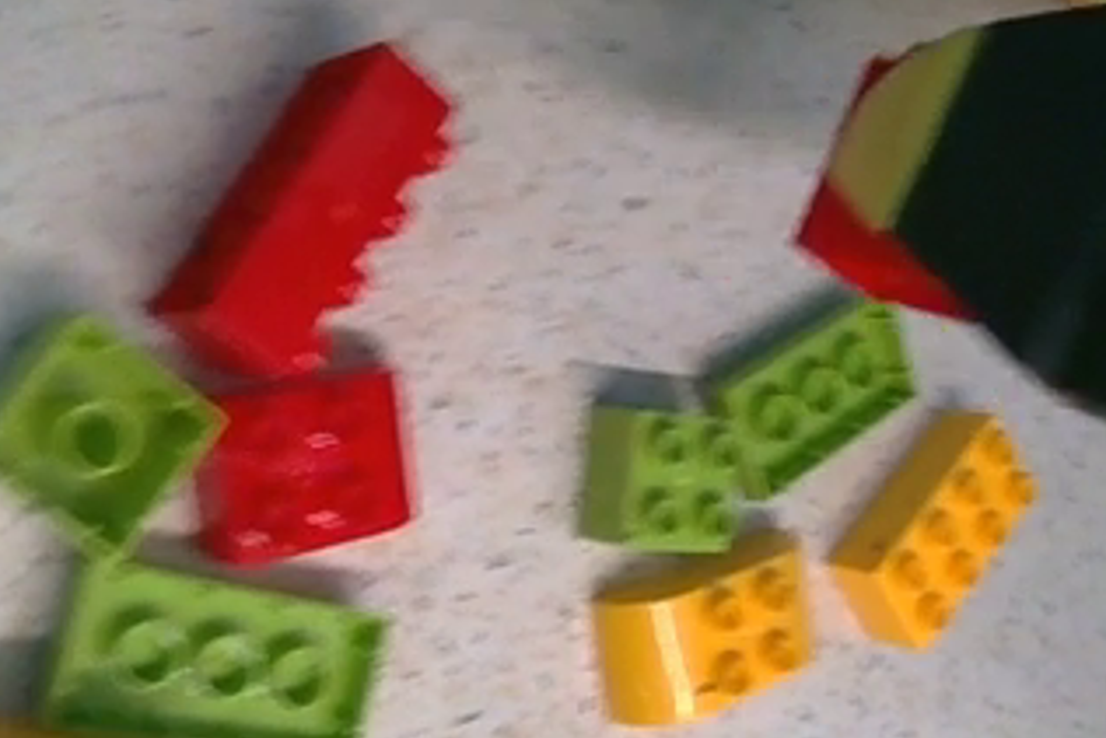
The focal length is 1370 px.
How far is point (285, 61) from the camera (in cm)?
27.0
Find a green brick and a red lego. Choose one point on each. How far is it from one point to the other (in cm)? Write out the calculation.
Green brick: pixel (85, 428), depth ≈ 23.4 cm
Red lego: pixel (306, 477), depth ≈ 25.8 cm
Difference across the image ≈ 3.5 cm
Depth difference = 25.8 - 23.4 = 2.4 cm
Distance = √(difference across the image² + depth difference²) = √(3.5² + 2.4²) = 4.2 cm
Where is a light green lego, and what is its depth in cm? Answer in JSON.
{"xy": [810, 393], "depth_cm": 35.4}
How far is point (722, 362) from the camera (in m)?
0.34
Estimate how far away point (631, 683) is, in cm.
32.3
